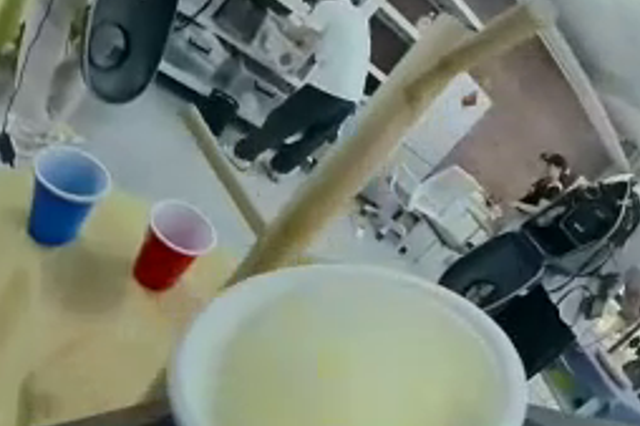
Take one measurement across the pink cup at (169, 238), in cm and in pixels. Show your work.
Actual size: about 9.4 cm
Endpoints: (134, 274), (197, 212)
Size in the image = sqrt((197 - 134)^2 + (274 - 212)^2) = 88 px
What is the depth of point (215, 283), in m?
0.458
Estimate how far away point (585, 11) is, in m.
3.322
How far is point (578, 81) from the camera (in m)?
4.204
